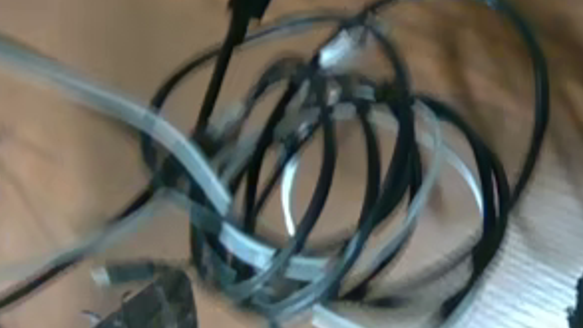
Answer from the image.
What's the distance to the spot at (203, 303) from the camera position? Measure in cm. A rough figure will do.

46 cm

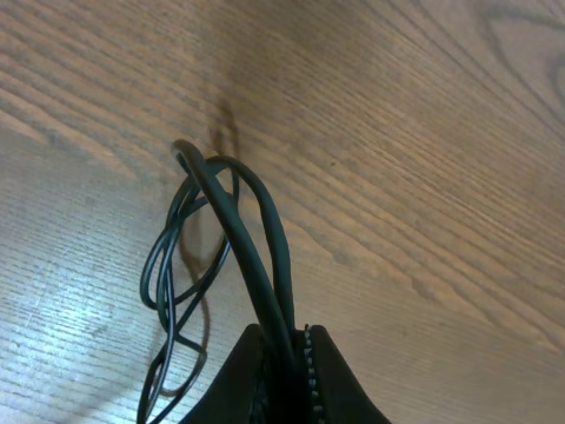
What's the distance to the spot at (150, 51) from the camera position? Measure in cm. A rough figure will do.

26 cm

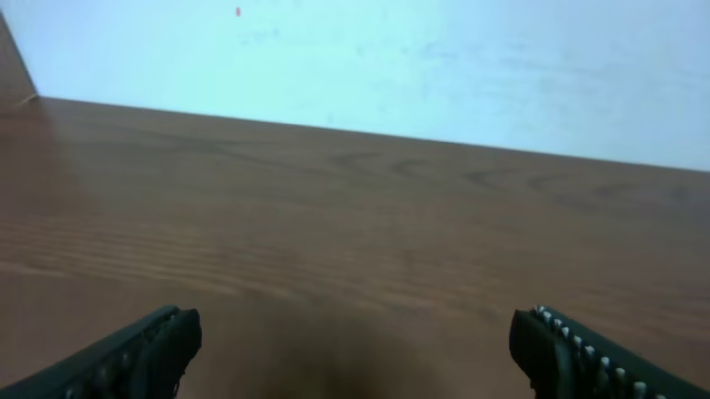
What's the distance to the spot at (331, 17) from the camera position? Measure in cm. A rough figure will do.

51 cm

